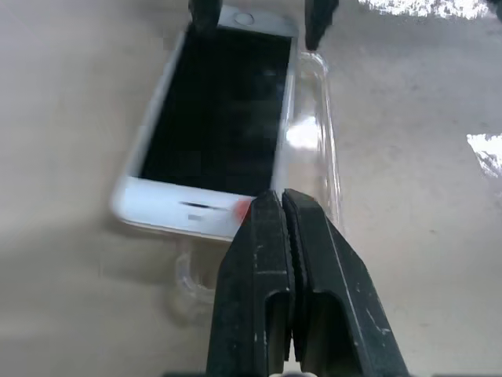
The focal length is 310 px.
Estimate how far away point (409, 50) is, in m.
0.18
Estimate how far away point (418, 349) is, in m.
0.10
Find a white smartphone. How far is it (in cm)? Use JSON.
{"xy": [205, 157], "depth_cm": 11.7}
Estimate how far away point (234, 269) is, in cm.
6.4
